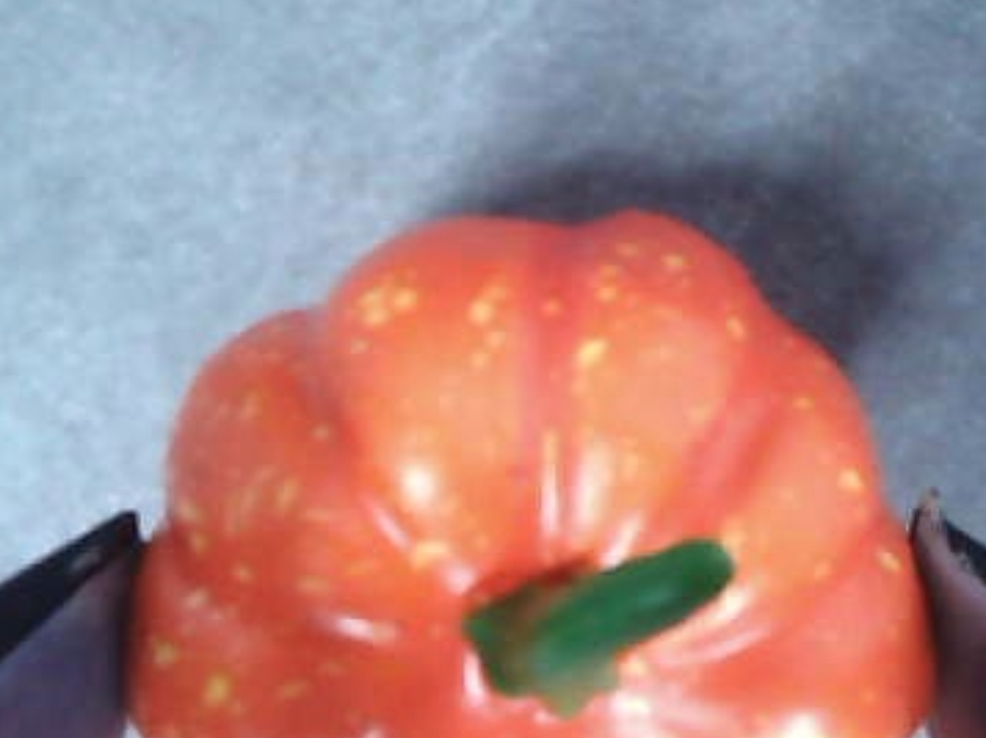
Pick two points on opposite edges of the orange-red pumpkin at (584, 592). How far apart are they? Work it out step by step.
Physical span ≈ 6.6 cm
Opposite edges: (136, 592), (918, 592)
Span in the image = 918 - 136 = 782 px
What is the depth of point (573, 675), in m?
0.09
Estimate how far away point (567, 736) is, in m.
0.10
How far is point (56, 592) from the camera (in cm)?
9.5
